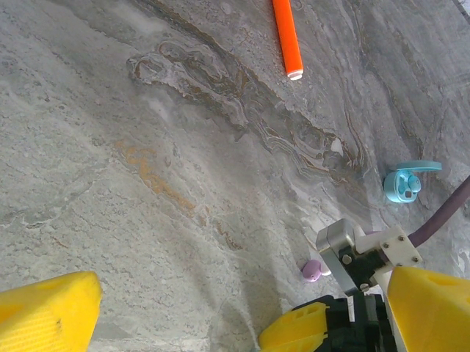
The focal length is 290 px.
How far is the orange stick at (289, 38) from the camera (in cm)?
29.0
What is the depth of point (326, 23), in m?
0.327
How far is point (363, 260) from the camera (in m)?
0.173
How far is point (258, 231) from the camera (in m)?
0.248
